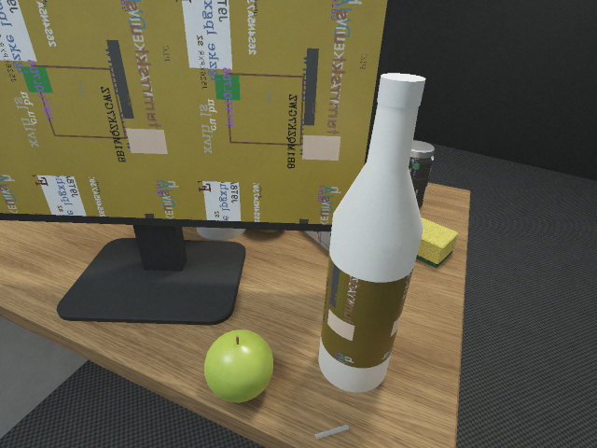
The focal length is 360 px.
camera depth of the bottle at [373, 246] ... 277 millimeters
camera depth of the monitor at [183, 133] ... 396 millimeters
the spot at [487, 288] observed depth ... 1907 millimeters
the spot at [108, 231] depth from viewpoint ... 606 millimeters
